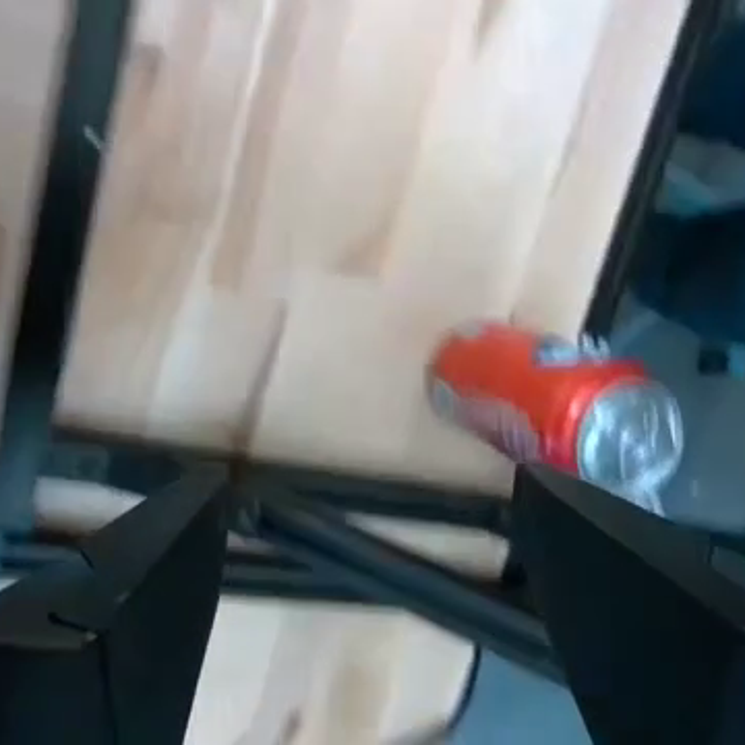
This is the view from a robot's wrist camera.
Query: What advance is still needed to bring the fingertips level with the red canned beverage near (568, 406)? Round it.
Result: 17 centimetres.
